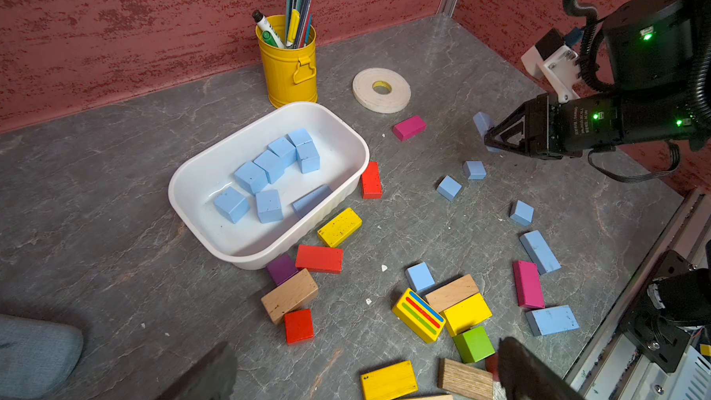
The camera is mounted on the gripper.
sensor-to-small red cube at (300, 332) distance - 29cm
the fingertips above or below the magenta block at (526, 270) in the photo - below
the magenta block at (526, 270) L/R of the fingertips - right
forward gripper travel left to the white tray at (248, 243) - 23cm
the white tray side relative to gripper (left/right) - left
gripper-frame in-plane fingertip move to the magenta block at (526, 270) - right 23cm; down 17cm
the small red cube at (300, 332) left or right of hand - left
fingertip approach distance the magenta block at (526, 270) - 24cm
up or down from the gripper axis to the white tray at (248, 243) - down
